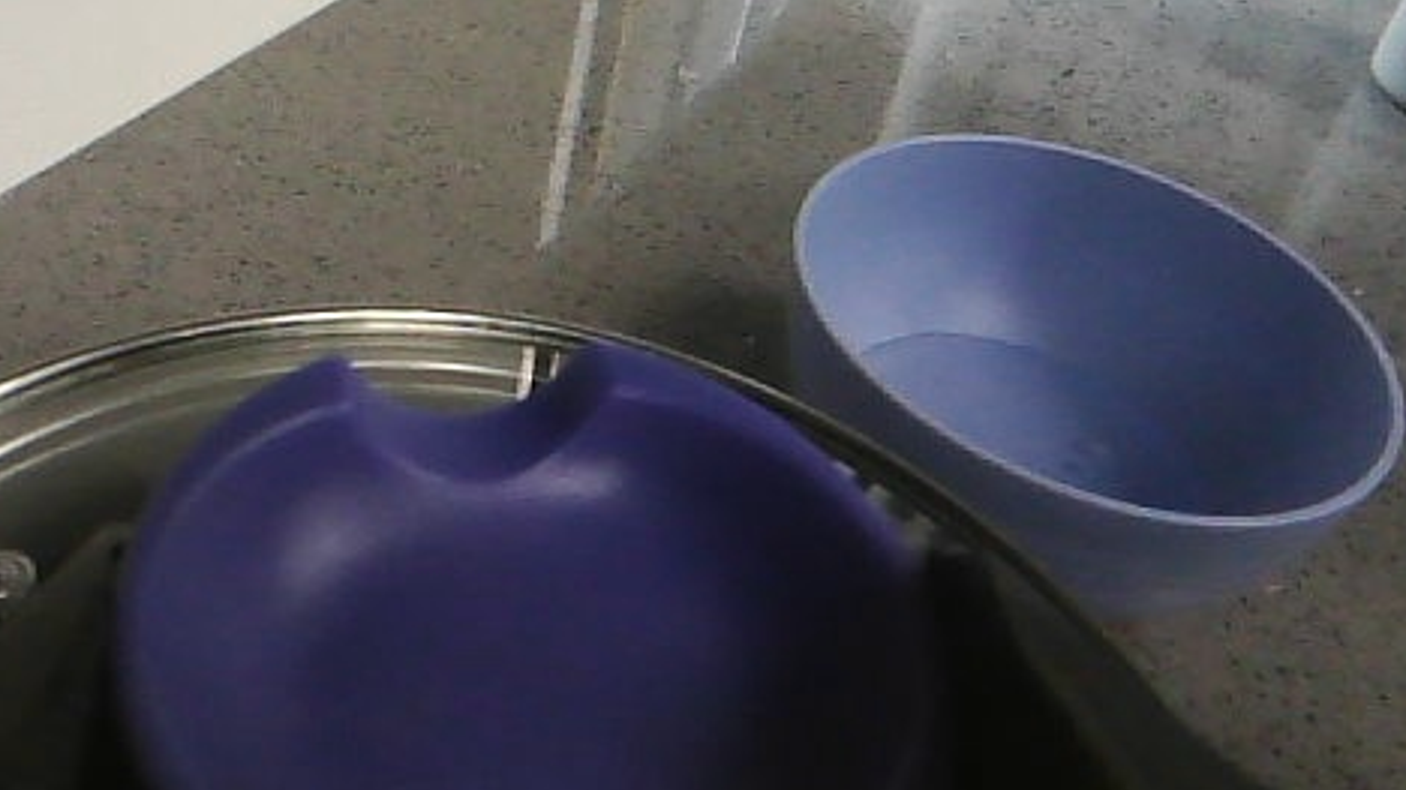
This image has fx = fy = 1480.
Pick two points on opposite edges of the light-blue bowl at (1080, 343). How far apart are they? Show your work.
Physical size ≈ 14.4 cm
Edges: (836, 168), (1328, 528)
Size in the image = sqrt((1328 - 836)^2 + (528 - 168)^2) = 610 px
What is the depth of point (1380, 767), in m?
0.35
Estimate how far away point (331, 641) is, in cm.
9.8
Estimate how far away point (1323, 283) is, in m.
0.40
